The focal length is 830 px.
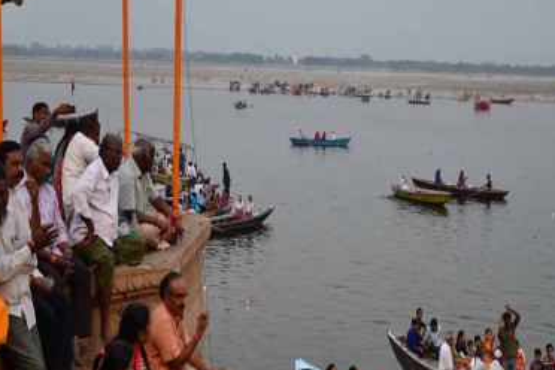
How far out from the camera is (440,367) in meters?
19.8

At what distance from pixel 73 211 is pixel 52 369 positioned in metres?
1.59

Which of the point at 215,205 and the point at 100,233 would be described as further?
the point at 215,205

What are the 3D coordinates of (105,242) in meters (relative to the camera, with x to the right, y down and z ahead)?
(-1.51, 0.51, 7.39)

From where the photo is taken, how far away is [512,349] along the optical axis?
60.9 feet

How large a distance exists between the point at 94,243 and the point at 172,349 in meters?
1.56

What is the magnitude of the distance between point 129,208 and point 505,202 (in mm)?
47377

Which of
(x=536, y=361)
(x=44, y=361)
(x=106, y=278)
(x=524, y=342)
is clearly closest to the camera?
(x=44, y=361)

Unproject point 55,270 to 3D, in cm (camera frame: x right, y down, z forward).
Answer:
(-177, 69, 677)

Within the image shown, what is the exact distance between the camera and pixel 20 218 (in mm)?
5984

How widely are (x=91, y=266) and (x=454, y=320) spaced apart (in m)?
22.4

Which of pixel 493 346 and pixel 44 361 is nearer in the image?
pixel 44 361

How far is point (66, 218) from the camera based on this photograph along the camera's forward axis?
769 centimetres

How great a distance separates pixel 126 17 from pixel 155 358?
533 cm

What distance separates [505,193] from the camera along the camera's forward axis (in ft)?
171

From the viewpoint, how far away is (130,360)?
507 cm

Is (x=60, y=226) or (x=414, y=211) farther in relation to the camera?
(x=414, y=211)

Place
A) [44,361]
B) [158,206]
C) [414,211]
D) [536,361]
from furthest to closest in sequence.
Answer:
1. [414,211]
2. [536,361]
3. [158,206]
4. [44,361]

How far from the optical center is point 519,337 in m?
26.1

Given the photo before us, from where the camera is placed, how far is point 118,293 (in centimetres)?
753

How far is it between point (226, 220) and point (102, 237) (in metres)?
31.5

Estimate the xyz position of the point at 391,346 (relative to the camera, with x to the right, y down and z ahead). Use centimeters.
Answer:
(314, 446, 2259)

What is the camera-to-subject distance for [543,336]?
26.3m
